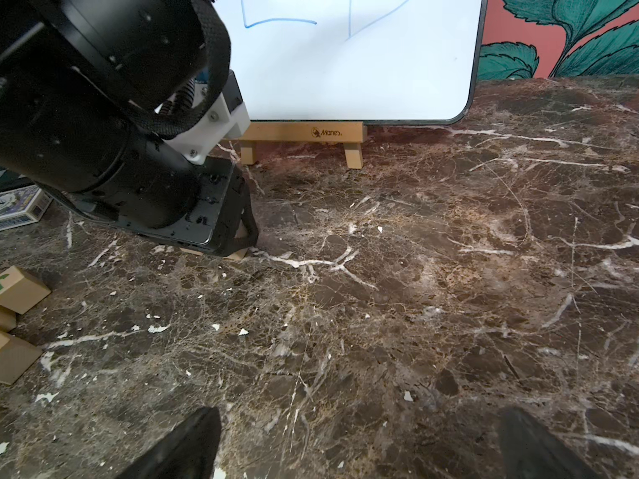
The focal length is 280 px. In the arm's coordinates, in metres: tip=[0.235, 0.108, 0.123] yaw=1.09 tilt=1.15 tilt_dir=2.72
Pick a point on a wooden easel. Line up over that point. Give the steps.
Wooden easel: at (349, 133)
Spot straight below the gripper: (381, 459)
Offset right in the picture ~ -0.020 m
Offset up in the picture ~ 0.286 m
Picture right, in the arm's axes = (cos(yaw), sin(yaw)) = (cos(1.09), sin(1.09)) = (0.462, 0.887)
Picture up, in the arm's axes = (-sin(yaw), cos(yaw)) = (-0.887, 0.462)
Move = offset right * picture right + offset up * picture up = -0.020 * (0.462, 0.887) + 0.286 * (-0.887, 0.462) = (-0.263, 0.114) m
New position = tip + move = (0.235, 0.108) + (-0.263, 0.114) = (-0.028, 0.222) m
Length of the move = sqrt((-0.263)**2 + 0.114**2) = 0.287 m
Lined up to begin with (within 0.02 m)? 0.287 >= 0.02, so no
